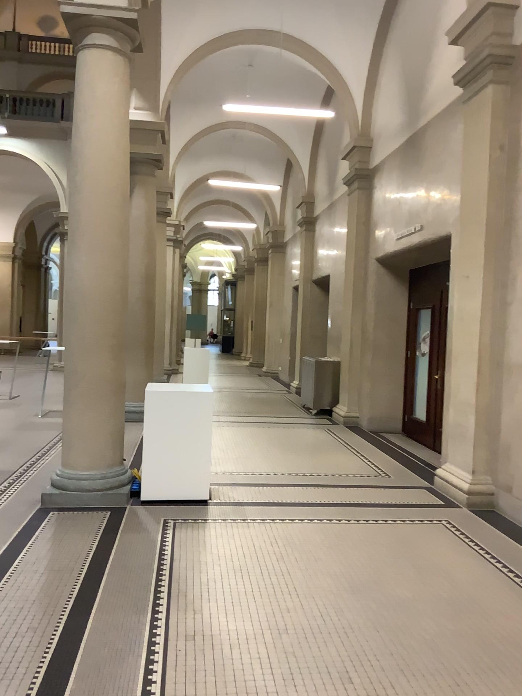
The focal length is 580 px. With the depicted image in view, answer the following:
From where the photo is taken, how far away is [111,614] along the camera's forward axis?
3107 millimetres

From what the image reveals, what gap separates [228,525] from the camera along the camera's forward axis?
453cm

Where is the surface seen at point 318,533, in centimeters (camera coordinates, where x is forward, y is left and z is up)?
(447, -45, -148)

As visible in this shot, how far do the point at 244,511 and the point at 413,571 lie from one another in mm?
1519

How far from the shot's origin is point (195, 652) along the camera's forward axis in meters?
2.80

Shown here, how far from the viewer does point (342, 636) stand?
9.85 feet

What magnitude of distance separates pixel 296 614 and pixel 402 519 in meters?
1.95

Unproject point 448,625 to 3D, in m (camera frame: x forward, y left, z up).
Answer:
(3.16, -1.03, -1.55)

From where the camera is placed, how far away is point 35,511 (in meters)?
4.61

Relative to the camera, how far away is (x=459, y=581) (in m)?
3.73

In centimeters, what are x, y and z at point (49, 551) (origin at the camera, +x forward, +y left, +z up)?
(388, 141, -142)

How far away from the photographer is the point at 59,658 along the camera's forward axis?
2697mm

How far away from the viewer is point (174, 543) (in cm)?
410

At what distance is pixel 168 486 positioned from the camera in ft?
15.8
